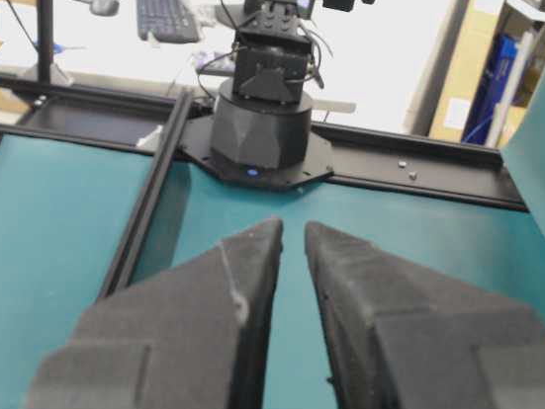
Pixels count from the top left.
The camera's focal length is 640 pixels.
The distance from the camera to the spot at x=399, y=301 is 94mm.
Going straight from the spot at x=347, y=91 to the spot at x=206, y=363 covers 1312mm.
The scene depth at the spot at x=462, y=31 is 2135mm.
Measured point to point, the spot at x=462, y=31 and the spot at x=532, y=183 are 1503mm apart.
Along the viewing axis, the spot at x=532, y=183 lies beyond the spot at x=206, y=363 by 695mm.
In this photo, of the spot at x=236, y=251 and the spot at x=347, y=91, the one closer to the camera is the spot at x=236, y=251.
